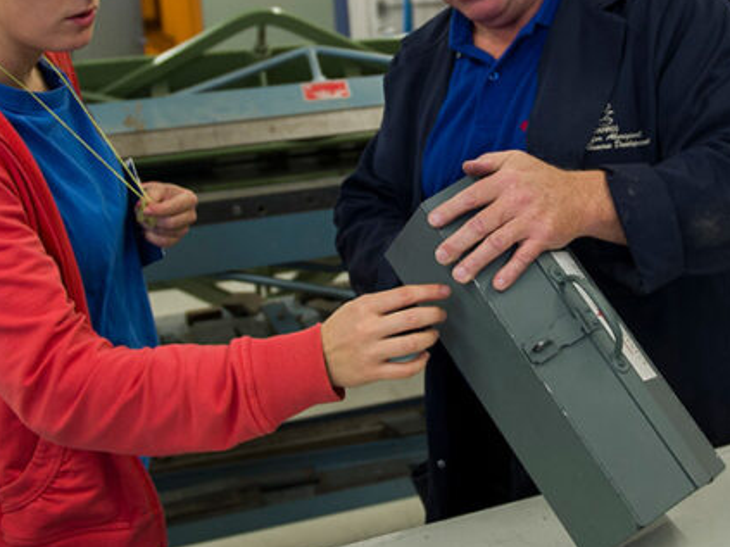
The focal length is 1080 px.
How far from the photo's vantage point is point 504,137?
1.30m

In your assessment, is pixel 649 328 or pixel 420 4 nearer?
pixel 649 328

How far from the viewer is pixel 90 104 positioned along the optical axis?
2.38 m

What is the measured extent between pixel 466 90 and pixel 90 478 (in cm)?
63

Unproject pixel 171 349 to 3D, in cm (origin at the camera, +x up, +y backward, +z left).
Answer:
(-7, -105, 18)

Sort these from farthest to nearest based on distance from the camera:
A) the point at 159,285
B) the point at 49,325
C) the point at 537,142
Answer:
the point at 159,285
the point at 537,142
the point at 49,325

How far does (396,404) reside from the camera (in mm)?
2698

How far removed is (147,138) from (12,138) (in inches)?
45.8

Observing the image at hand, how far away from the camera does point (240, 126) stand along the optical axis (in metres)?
2.30

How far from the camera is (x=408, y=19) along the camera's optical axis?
14.0 feet

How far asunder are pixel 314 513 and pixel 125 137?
0.93 meters

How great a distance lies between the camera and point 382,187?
1.47 metres

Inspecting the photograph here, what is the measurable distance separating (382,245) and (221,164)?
133 centimetres

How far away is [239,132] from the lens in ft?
7.54

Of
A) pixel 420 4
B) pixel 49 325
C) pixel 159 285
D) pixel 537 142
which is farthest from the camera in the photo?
pixel 420 4

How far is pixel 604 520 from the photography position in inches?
40.6

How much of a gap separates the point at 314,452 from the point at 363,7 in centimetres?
535

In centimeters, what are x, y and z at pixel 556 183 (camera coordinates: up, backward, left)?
(9, -106, -19)

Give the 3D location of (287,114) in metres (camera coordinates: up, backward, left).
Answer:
(0.34, -2.33, 0.17)

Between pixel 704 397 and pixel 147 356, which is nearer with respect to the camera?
pixel 147 356

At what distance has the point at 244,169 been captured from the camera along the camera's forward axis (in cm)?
265

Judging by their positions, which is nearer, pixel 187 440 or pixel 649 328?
pixel 187 440

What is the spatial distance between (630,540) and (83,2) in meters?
0.81
